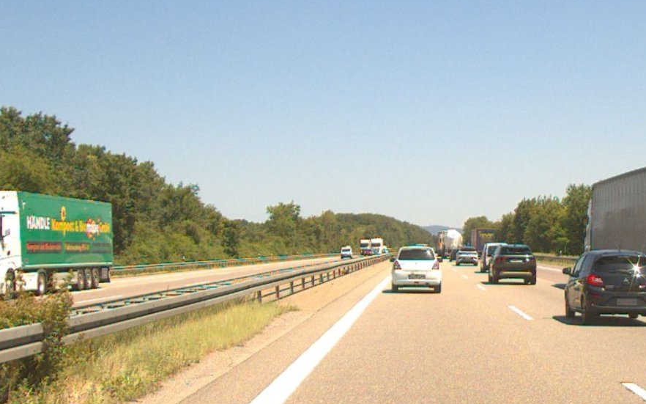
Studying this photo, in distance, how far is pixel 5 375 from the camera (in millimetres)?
12651

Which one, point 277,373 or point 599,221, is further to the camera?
point 599,221

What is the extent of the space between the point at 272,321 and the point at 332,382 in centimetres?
1098

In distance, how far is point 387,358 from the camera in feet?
53.4

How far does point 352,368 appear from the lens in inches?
587

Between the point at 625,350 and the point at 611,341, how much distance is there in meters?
1.67

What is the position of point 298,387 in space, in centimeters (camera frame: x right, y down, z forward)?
(-26, 192, 1289)

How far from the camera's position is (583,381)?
13.4 metres

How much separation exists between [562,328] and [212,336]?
7.75 m

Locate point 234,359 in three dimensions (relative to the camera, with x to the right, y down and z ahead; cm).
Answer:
(-122, 207, 1651)

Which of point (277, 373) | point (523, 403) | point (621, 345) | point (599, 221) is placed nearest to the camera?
point (523, 403)

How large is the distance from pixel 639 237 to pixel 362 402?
28391 mm

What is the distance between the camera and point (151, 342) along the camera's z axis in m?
16.8

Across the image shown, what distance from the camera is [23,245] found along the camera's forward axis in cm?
4698

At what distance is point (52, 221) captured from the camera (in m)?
50.4

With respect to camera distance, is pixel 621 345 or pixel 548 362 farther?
pixel 621 345

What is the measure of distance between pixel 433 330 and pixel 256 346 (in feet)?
14.6

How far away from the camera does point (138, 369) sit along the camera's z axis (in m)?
14.1

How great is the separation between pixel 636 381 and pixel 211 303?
10755 mm

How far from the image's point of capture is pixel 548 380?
13.5 meters

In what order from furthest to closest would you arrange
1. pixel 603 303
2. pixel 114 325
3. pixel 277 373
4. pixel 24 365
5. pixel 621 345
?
1. pixel 603 303
2. pixel 621 345
3. pixel 114 325
4. pixel 277 373
5. pixel 24 365

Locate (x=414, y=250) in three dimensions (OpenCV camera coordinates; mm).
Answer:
(2978, 1512, 38611)

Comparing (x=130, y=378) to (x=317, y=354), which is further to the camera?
(x=317, y=354)
